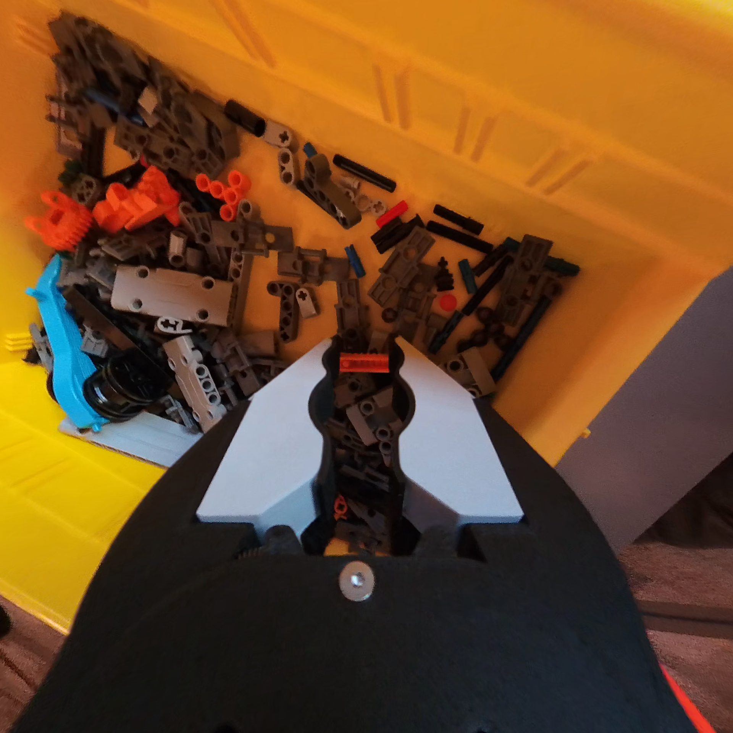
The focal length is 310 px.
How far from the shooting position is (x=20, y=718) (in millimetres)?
41

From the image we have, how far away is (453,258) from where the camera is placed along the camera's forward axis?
0.475ft

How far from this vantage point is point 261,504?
65 mm

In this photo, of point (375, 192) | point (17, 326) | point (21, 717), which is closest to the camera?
point (21, 717)

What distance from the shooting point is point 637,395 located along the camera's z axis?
146 mm

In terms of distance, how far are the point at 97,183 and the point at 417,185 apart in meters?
0.160

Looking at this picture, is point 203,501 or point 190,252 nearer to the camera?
point 203,501

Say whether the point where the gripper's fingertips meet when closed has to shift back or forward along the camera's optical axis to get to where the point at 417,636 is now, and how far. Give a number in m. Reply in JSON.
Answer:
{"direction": "back", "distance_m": 0.109}

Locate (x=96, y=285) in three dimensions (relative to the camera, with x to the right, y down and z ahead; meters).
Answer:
(-0.142, -0.043, 0.162)

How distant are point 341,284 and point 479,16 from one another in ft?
0.355

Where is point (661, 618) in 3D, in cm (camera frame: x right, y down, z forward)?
(88.7, 75.7, 92.4)

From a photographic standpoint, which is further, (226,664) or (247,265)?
(247,265)

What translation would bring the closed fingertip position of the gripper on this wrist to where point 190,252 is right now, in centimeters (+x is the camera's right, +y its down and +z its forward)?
(-8.8, -4.3, 0.2)

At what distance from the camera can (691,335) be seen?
0.135m

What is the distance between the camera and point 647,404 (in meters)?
0.146

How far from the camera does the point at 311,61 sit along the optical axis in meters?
0.085

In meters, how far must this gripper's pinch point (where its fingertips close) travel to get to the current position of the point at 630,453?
0.144

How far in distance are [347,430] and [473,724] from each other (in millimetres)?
131

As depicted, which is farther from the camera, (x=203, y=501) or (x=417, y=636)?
(x=203, y=501)

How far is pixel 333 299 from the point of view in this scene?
0.531 feet

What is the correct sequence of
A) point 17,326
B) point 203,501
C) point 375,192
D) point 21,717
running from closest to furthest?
point 21,717
point 203,501
point 375,192
point 17,326

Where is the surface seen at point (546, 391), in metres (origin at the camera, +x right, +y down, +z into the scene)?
(0.066, 0.009, 0.113)

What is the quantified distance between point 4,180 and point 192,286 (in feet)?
0.346

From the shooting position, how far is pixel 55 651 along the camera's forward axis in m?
1.758

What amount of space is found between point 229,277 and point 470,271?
122 millimetres

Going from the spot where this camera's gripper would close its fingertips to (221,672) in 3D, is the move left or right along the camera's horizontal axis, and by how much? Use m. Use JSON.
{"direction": "left", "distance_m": 0.019}

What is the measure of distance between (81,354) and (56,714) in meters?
0.177
